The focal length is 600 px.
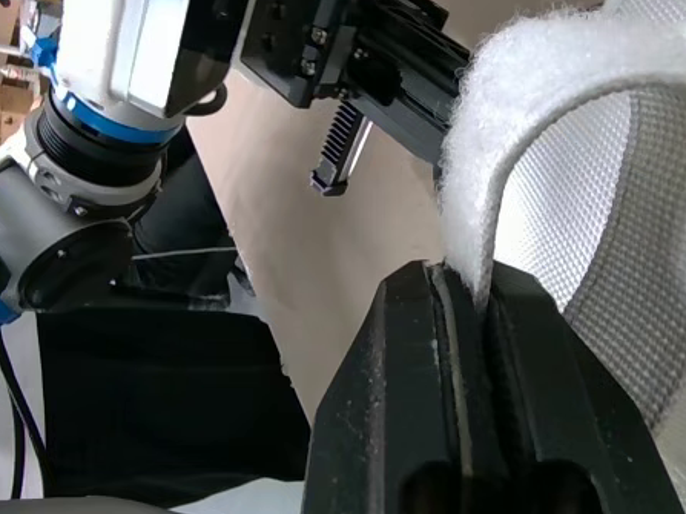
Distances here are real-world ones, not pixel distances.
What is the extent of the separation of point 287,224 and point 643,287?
265 millimetres

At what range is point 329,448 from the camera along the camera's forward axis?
0.06m

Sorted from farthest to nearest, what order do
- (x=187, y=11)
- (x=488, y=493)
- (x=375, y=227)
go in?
1. (x=375, y=227)
2. (x=187, y=11)
3. (x=488, y=493)

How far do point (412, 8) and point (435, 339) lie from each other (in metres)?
0.15

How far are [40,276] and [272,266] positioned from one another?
116mm

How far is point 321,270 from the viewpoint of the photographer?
1.020 feet

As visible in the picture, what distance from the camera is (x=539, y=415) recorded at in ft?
0.20

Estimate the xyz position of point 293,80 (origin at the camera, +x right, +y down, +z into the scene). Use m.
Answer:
(-0.015, -0.054, 0.182)

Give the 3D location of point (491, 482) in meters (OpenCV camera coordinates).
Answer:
(0.014, 0.022, 0.058)

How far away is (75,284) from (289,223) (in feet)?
0.37

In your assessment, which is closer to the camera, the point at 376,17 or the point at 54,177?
the point at 376,17

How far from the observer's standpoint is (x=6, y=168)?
29.5 cm

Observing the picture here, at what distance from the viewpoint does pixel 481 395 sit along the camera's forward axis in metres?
0.06

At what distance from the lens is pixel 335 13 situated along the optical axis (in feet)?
0.54

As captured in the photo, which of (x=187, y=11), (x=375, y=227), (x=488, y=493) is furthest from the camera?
(x=375, y=227)

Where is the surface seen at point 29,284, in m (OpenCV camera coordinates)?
(-0.149, 0.013, 0.301)

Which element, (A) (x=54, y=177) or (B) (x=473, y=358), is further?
(A) (x=54, y=177)

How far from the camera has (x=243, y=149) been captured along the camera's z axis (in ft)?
1.29

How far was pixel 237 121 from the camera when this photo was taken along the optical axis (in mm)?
404

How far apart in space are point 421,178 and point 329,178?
4.3 cm

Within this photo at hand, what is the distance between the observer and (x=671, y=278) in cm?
8.5

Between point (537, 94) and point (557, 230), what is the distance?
46 millimetres

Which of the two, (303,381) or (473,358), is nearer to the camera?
(473,358)
